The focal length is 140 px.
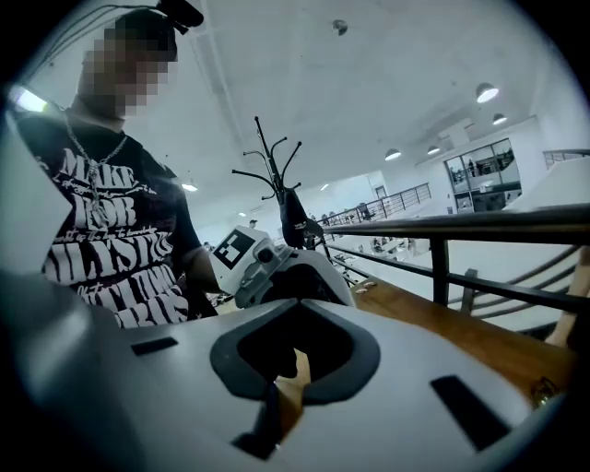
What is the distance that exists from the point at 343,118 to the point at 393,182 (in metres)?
4.21

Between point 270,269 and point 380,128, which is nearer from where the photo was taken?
point 270,269

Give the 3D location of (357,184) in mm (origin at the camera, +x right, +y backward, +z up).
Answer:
(2590, -5771, 2084)

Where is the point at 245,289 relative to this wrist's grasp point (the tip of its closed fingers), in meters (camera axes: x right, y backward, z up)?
(-0.062, -0.060, -0.023)

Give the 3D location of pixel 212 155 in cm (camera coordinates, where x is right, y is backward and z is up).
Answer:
(-219.9, -294.0, 193.7)

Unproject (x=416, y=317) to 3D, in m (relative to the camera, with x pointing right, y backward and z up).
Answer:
(0.397, -0.342, -0.292)

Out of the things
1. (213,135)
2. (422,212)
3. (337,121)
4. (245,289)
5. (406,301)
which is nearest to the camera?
(245,289)

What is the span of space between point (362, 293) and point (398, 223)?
37.2cm

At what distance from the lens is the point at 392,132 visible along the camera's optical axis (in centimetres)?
364.8

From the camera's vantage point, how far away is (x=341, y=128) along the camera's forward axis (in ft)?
10.89

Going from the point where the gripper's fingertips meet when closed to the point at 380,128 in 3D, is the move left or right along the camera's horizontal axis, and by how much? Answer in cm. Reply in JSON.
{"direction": "right", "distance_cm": 260.2}

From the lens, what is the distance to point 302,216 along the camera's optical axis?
666 mm

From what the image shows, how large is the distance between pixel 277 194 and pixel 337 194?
18.570ft

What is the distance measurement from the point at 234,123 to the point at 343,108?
263.4 cm

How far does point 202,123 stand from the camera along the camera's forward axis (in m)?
2.12

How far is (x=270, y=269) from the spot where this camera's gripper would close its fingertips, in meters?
0.07

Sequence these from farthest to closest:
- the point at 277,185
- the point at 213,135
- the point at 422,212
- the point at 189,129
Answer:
the point at 422,212 → the point at 213,135 → the point at 189,129 → the point at 277,185

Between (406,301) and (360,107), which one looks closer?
(406,301)

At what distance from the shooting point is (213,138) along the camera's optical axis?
2552mm

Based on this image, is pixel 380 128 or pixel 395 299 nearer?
pixel 395 299

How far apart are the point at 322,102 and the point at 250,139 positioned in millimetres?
1922

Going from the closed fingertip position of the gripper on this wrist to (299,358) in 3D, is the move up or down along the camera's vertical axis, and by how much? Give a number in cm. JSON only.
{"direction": "down", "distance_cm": 38.2}

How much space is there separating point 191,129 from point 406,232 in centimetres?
386.6

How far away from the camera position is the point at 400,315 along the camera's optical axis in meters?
0.39

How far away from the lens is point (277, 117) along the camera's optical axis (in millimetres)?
2630

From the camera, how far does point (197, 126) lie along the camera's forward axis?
6.988 ft

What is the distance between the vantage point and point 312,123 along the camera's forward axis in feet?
9.91
